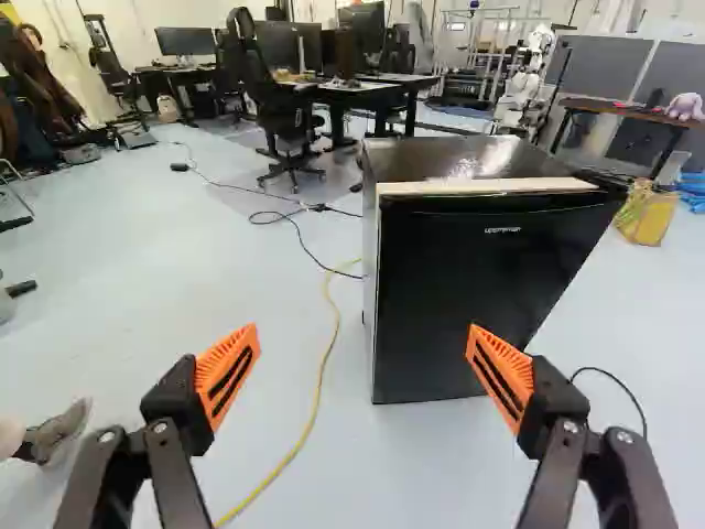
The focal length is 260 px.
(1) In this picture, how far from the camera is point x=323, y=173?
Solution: 2559 mm
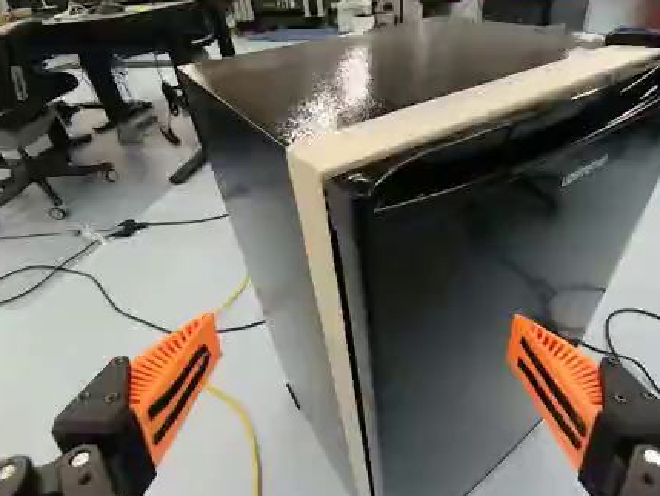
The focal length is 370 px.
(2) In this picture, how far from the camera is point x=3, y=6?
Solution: 1839 mm
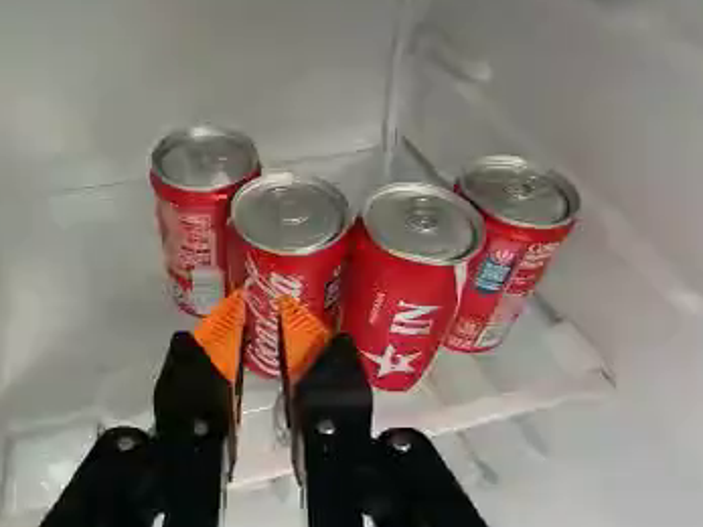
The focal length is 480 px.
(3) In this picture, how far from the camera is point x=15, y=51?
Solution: 288 mm
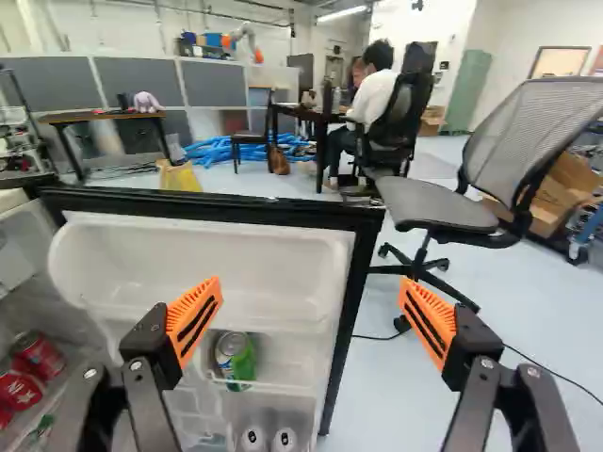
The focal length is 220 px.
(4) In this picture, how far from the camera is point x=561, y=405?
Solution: 85 mm
